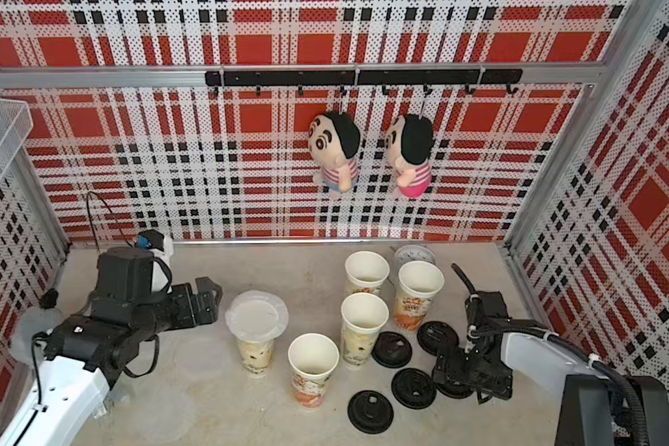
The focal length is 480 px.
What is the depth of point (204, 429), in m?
0.924
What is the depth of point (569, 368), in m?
0.546
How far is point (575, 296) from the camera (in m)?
1.039
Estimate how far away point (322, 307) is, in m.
1.122
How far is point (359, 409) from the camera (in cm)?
92.2
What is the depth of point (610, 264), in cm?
93.2
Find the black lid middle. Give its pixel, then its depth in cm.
(413, 389), 94.9 cm
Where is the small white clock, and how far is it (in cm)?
(409, 252), 115.8 cm
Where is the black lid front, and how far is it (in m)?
(371, 412), 0.924 m
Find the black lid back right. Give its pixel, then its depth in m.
(434, 338), 1.029 m
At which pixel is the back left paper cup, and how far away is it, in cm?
(367, 269), 99.4 cm
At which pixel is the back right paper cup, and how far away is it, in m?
(419, 280), 0.978 m
